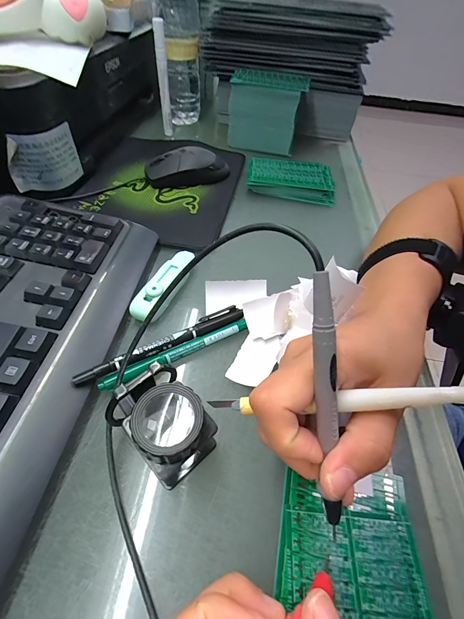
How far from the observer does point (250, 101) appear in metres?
0.441

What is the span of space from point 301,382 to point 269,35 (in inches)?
21.58

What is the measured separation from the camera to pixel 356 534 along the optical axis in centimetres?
16.3

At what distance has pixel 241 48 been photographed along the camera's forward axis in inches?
18.50

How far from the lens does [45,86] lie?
300 millimetres

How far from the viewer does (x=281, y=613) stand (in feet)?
0.383

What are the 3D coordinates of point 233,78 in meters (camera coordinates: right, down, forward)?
(0.002, -0.344, 0.442)

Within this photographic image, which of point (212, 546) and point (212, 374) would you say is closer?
point (212, 546)

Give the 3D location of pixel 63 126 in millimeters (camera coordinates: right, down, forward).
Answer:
(-189, -206, 335)

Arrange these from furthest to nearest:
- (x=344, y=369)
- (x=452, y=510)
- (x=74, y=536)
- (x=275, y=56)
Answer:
(x=275, y=56) → (x=452, y=510) → (x=74, y=536) → (x=344, y=369)

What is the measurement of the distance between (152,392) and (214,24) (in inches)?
22.09

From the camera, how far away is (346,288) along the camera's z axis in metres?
0.199

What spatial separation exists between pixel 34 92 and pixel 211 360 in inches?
12.41

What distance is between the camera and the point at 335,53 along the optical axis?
1.514ft

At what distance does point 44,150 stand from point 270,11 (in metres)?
0.375

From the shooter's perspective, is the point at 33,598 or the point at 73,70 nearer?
the point at 33,598

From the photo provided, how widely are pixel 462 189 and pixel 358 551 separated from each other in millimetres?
314

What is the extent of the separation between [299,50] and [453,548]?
61.1 cm

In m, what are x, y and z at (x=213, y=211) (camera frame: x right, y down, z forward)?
(-0.024, -0.123, 0.373)

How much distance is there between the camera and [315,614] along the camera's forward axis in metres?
0.106

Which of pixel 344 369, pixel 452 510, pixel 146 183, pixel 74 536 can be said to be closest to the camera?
pixel 344 369

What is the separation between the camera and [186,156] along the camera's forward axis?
39.1 cm

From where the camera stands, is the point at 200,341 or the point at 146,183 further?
the point at 146,183
